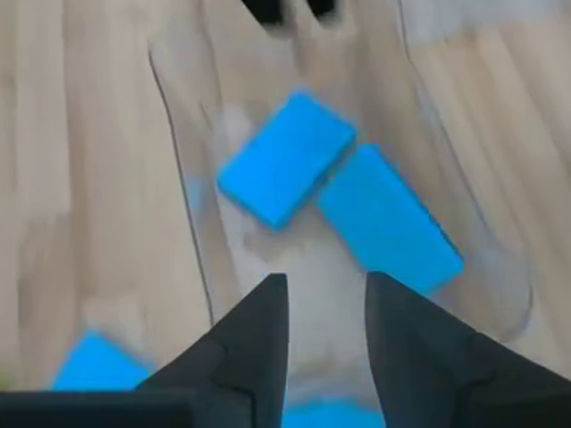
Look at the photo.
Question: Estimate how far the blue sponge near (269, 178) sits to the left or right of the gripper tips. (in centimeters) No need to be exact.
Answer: left: 2

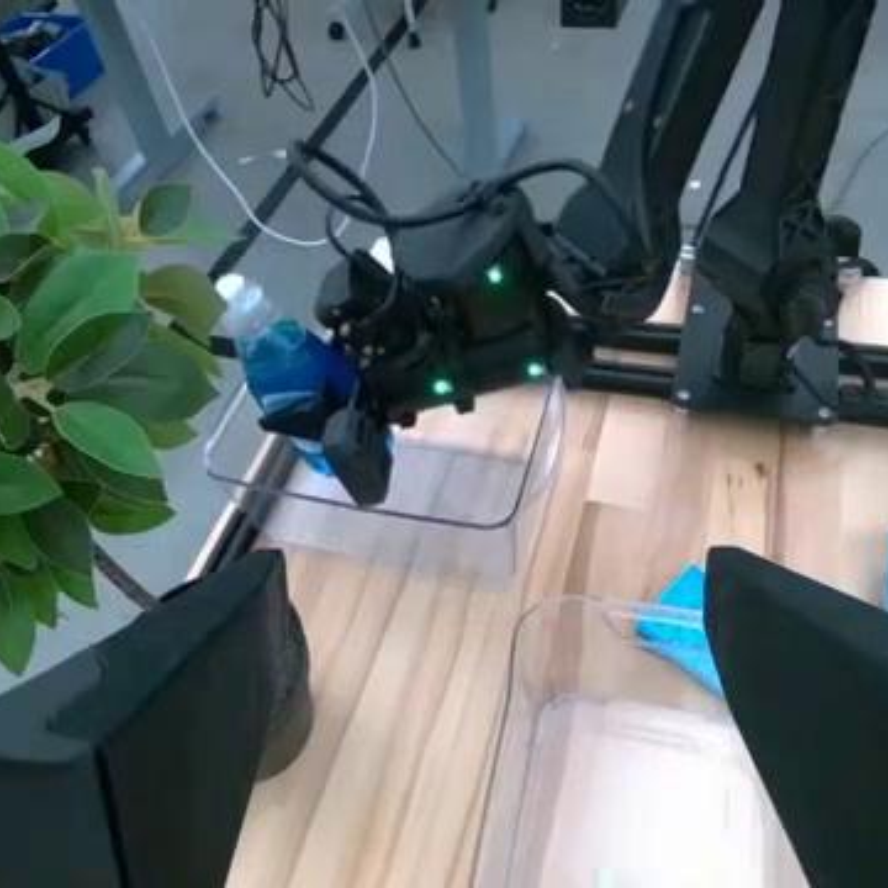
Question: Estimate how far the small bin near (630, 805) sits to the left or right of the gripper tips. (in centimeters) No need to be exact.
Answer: right: 11

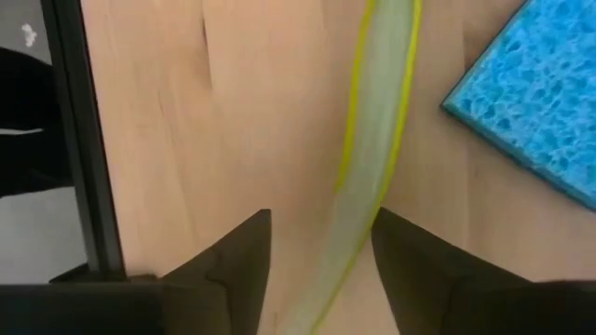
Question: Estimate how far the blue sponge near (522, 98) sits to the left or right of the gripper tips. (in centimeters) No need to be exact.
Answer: right: 5

